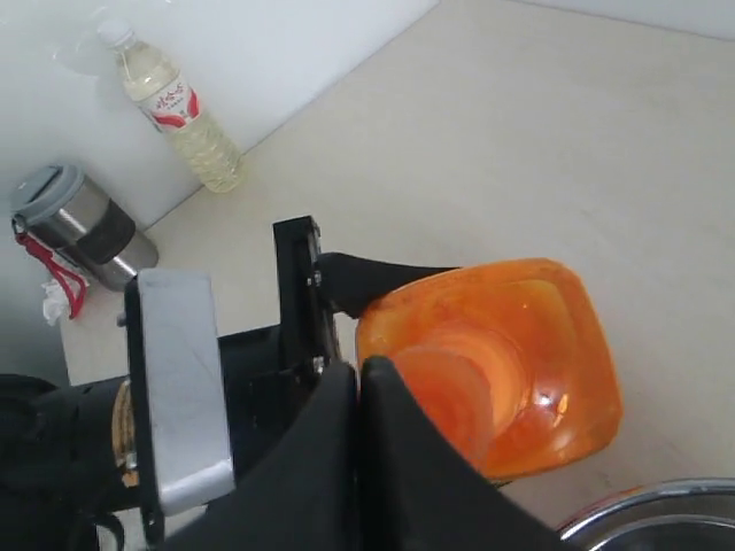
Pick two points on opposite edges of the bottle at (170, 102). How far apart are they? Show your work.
Actual span ≈ 5.4 cm
Edges: (150, 120), (190, 86)
Span in the image = sqrt((190 - 150)^2 + (120 - 86)^2) = 52 px
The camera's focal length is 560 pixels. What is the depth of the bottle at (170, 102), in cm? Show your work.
Distance = focal length * actual span / span in the image = 560 * 5.4 / 52 = 58.2 cm
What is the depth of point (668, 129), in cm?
43.5
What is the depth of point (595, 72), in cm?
51.0
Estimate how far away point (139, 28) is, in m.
0.60
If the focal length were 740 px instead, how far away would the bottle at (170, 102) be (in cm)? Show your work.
Distance = focal length * actual span / span in the image = 740 * 5.4 / 52 = 76.8 cm
